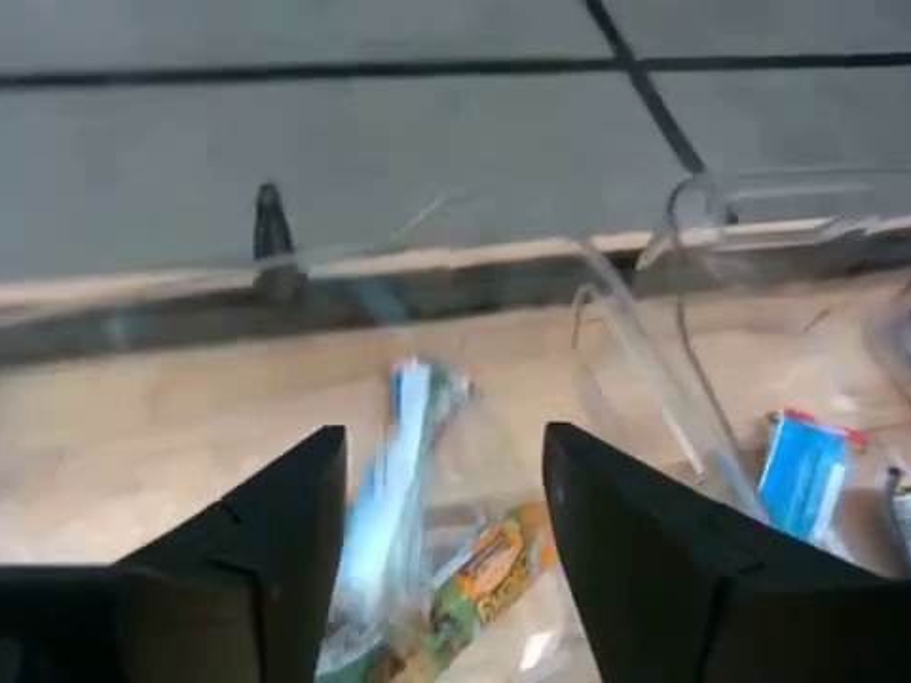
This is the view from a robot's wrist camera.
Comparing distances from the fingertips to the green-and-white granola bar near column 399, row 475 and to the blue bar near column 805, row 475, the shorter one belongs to the green-and-white granola bar.
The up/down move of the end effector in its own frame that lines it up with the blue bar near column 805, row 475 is 3.5 inches down.
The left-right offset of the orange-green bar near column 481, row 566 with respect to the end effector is 0.8 inches to the right.
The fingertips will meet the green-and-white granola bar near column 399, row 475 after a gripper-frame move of 0.3 inches to the left, 2.7 inches down and 4.1 inches forward.
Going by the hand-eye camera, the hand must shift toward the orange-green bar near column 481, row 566 down.
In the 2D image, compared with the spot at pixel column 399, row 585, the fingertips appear higher.
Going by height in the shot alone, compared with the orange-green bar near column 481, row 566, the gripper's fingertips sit higher.
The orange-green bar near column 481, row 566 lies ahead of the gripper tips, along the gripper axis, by 3.1 inches.
